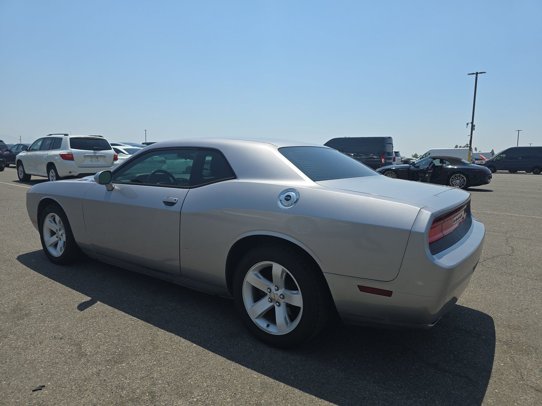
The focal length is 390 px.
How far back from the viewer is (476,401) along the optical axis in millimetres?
2123

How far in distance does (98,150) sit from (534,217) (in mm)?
11829

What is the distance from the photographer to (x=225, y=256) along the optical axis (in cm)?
281

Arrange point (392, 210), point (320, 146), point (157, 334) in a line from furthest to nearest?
1. point (320, 146)
2. point (157, 334)
3. point (392, 210)

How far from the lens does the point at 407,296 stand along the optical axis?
2.19 m

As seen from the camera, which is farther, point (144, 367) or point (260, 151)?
point (260, 151)

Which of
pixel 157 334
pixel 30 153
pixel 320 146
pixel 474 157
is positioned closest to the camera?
pixel 157 334

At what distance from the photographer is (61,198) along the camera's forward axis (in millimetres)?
4086

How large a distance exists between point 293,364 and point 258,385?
312 millimetres

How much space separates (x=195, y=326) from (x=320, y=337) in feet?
3.09

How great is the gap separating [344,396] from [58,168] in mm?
12339

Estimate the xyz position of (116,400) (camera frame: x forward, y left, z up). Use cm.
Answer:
(210, 84, -107)

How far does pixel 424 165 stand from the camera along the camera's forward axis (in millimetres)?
14289

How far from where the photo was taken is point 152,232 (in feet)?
10.6

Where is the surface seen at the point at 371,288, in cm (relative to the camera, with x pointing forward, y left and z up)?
(227, -59, -50)

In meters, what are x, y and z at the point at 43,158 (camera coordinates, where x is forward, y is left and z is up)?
(12.55, 7.37, 1.43)

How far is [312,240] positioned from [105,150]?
11645mm

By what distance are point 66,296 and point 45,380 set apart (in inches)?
50.7

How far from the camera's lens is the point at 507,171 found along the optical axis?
106 ft

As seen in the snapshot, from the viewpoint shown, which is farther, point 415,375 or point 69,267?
point 69,267

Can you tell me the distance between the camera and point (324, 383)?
226 centimetres

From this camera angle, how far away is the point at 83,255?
428cm
